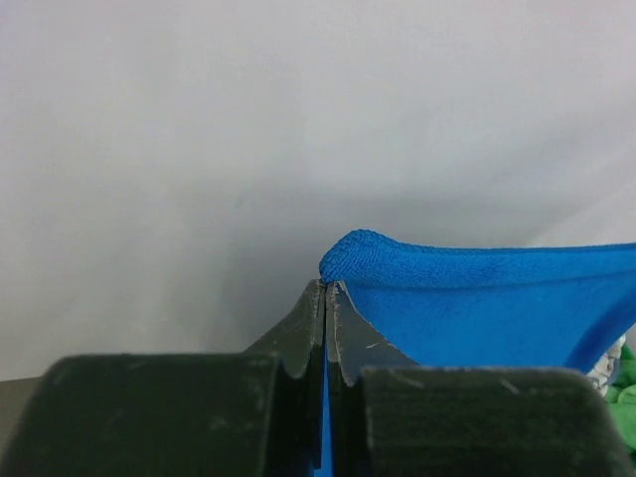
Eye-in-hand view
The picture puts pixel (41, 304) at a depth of 10.5 in.
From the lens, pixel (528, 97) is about 9.1 in away.
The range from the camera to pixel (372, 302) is 6.6 in.
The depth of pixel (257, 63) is 6.6 in.
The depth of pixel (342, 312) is 4.2 in.
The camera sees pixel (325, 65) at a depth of 7.0 in.
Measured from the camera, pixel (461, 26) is 7.1 in away.
